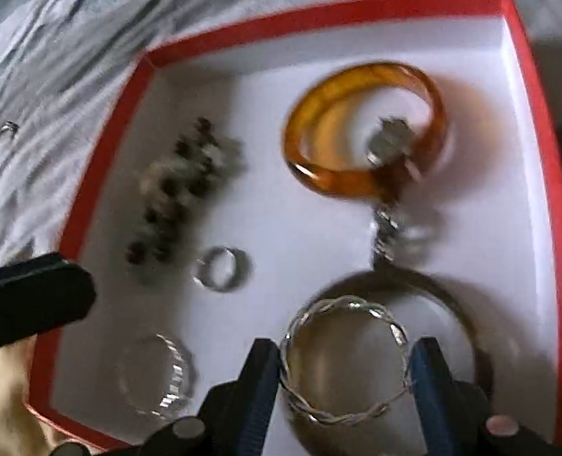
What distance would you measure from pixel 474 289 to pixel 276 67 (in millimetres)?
161

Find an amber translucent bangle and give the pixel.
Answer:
[363,137]

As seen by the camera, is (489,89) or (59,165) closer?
(489,89)

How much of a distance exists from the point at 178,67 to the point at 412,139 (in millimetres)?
149

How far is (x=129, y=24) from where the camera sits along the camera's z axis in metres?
0.351

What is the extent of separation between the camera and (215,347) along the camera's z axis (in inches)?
6.59

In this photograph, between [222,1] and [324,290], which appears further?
[222,1]

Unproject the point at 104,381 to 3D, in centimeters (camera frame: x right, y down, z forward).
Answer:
(-8.9, 7.3, 18.1)

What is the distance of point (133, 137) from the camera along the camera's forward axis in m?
0.224

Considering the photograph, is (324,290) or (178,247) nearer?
(324,290)

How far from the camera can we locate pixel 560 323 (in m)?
0.097

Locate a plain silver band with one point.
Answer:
(224,269)

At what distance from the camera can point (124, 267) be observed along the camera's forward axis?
0.204 meters

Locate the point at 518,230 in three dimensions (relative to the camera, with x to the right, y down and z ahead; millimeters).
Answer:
(89, 0, 139)

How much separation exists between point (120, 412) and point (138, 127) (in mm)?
152

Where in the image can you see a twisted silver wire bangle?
(346, 360)

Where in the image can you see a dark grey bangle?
(447, 326)

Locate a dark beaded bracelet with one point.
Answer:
(179, 191)

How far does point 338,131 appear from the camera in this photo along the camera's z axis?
0.625 feet

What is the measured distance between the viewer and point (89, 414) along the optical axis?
0.562 feet

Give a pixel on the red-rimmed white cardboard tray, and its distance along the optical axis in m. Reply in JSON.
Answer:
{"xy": [546, 164], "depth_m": 0.116}

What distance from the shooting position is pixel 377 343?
0.143 m
